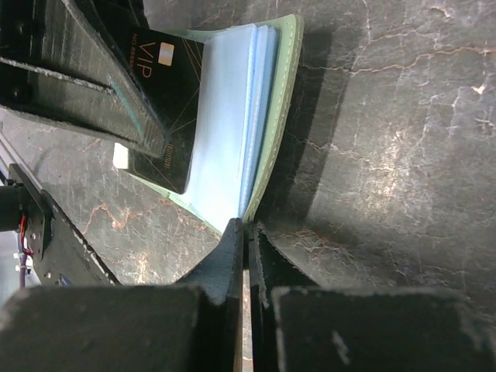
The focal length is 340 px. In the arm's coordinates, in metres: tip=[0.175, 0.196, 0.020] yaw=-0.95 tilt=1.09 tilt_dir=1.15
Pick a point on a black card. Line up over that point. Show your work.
Black card: pixel (164, 56)
Where the gripper would land: (272, 221)
Offset right in the picture ≈ -0.055 m
Offset up in the picture ≈ 0.087 m
Picture right, in the arm's axes = (cos(yaw), sin(yaw)) = (cos(-0.95), sin(-0.95)) = (0.582, -0.813)
Picture up, in the arm's axes = (-sin(yaw), cos(yaw)) = (0.813, 0.582)
Move = offset right × picture right + offset up × picture up = -0.055 × (0.582, -0.813) + 0.087 × (0.813, 0.582) = (0.039, 0.095) m
Target = tip + move = (0.175, 0.196) + (0.039, 0.095) = (0.214, 0.291) m
Length of the move = √(0.039² + 0.095²) = 0.103 m
Lined up to begin with (within 0.02 m)? 0.103 ≥ 0.02, so no
